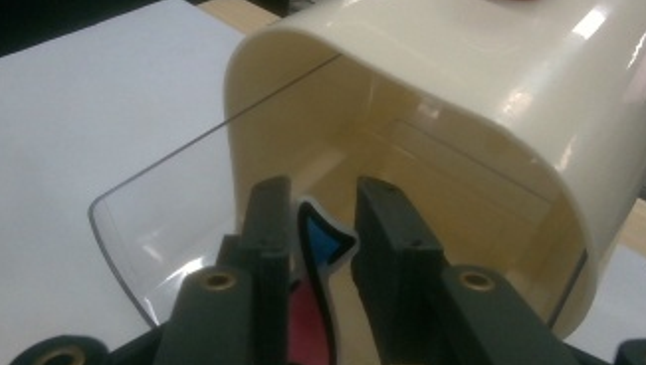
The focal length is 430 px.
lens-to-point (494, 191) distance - 28 cm
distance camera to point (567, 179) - 9 cm
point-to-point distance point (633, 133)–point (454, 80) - 5 cm
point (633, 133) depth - 12 cm
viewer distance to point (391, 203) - 9 cm
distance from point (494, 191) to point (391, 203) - 21 cm
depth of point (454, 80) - 10 cm
